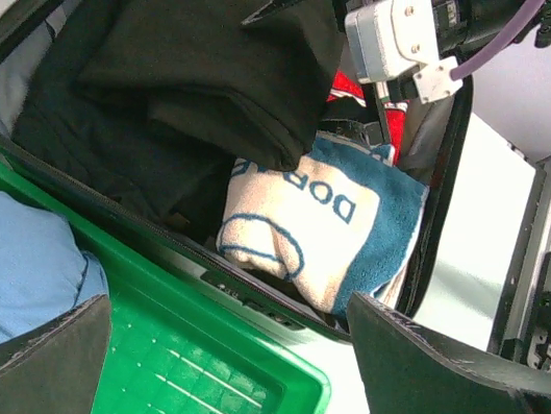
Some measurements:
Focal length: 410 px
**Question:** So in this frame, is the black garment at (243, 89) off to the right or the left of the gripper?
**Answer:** right

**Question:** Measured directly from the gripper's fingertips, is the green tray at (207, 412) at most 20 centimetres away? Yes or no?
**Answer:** no

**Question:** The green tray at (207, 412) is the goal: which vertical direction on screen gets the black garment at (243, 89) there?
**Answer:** down

